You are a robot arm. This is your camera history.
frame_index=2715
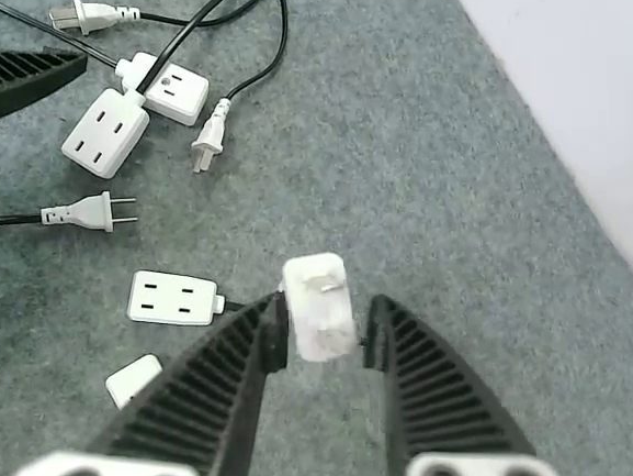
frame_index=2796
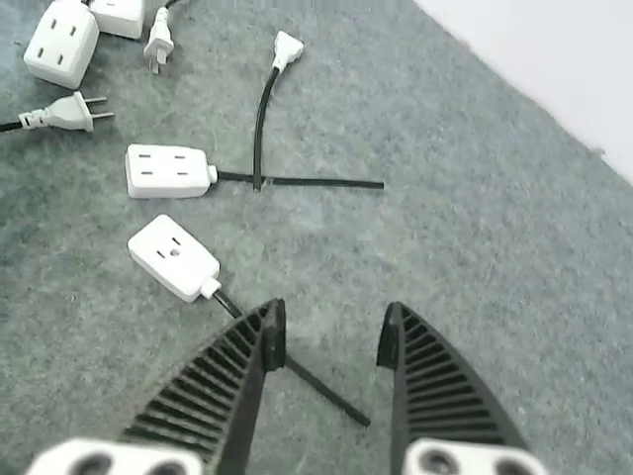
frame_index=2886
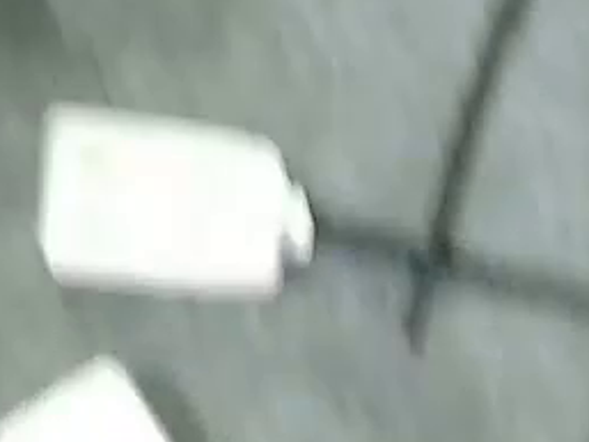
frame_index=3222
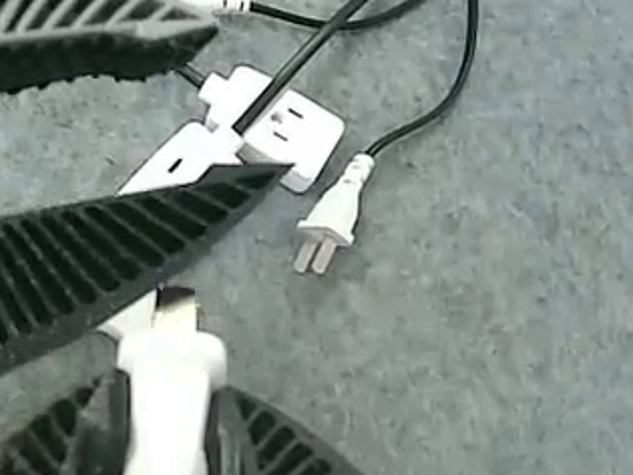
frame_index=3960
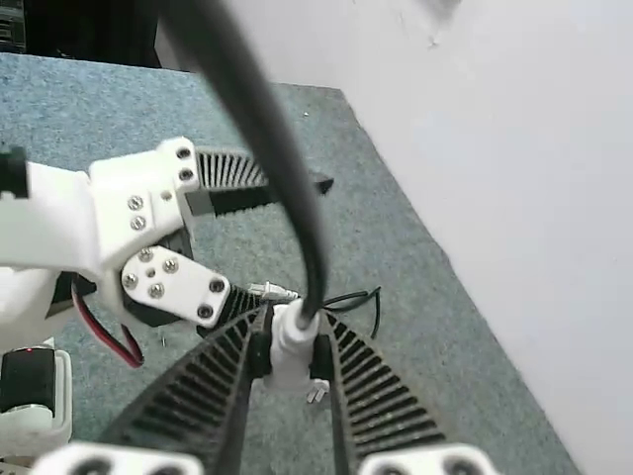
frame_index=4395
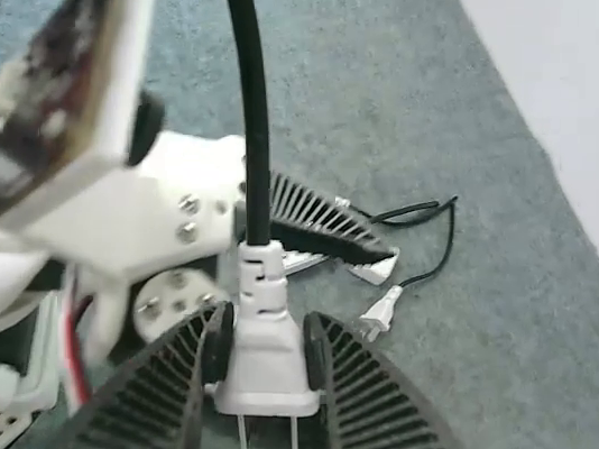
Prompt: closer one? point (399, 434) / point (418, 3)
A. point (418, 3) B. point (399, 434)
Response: B.

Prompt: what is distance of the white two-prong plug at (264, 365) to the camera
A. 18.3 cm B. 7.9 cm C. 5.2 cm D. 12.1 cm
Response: D.

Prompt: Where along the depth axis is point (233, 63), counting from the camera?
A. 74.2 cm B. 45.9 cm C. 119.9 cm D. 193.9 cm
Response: B.

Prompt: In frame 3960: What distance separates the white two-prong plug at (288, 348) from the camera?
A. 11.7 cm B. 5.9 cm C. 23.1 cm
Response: A.

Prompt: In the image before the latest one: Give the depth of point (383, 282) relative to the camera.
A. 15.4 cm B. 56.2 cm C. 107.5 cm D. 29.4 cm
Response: B.

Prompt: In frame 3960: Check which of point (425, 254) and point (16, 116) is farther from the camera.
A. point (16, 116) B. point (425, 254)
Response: B.

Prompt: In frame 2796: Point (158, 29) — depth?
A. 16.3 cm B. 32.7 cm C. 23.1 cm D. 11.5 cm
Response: B.

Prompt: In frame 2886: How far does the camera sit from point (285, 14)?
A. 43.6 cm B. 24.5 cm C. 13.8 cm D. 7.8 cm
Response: B.

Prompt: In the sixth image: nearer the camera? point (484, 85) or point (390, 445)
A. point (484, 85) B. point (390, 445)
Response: B.

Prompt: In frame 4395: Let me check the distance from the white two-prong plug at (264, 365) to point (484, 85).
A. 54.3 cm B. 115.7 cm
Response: A.

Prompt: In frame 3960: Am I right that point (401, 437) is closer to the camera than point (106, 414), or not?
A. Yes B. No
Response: A.

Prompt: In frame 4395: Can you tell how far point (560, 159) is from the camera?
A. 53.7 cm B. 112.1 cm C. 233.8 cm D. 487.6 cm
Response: A.

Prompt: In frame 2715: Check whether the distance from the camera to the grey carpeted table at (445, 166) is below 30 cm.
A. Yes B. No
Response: B.

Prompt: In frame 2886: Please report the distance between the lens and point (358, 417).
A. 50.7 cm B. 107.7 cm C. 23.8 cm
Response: C.

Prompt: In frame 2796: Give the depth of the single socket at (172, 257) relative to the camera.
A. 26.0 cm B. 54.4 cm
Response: A.

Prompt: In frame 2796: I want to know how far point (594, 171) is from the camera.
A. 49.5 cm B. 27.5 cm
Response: A.

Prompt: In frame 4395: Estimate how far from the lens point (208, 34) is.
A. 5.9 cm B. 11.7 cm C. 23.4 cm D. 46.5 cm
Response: D.

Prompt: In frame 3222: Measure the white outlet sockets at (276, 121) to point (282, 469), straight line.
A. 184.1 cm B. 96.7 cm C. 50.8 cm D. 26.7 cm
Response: D.

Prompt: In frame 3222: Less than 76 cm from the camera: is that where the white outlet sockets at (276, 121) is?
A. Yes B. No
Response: A.

